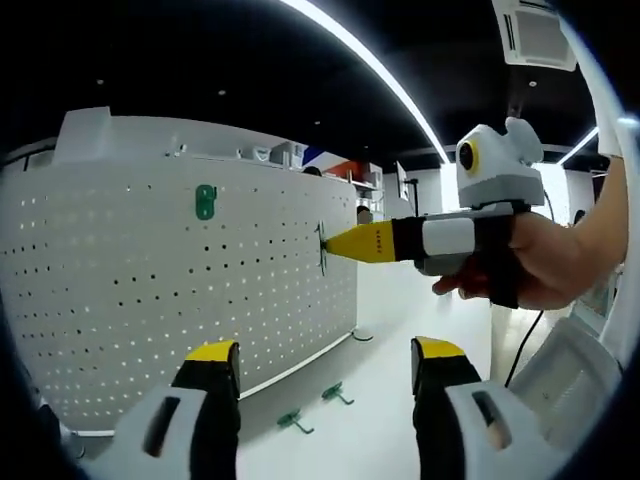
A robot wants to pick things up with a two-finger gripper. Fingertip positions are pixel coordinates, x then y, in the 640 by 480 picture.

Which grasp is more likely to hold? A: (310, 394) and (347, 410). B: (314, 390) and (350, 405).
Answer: B

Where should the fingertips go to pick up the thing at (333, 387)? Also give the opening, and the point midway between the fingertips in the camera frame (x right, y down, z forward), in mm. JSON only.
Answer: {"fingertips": [[329, 381], [336, 406]], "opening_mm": 64, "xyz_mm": [16, 248, 288]}

